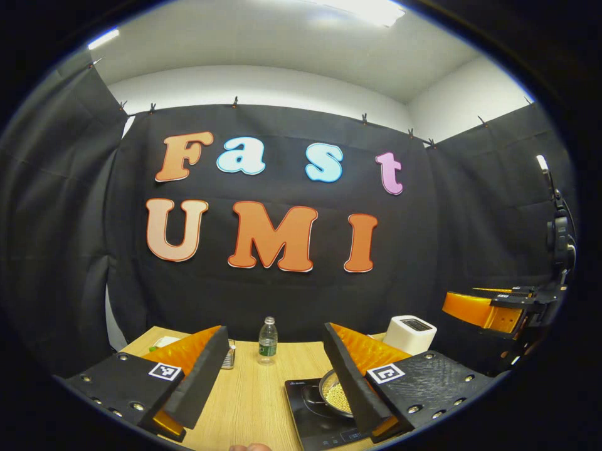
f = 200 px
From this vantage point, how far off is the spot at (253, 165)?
83.3 centimeters
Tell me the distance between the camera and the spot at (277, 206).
84.2 centimeters
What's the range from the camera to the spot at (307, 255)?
85.6 centimeters
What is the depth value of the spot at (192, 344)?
9.2 centimeters
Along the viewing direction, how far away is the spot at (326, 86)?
123.1 centimeters
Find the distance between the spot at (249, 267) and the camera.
80.4 centimeters
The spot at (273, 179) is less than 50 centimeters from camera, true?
Nope
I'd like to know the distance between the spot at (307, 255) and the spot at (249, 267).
25.2 centimeters
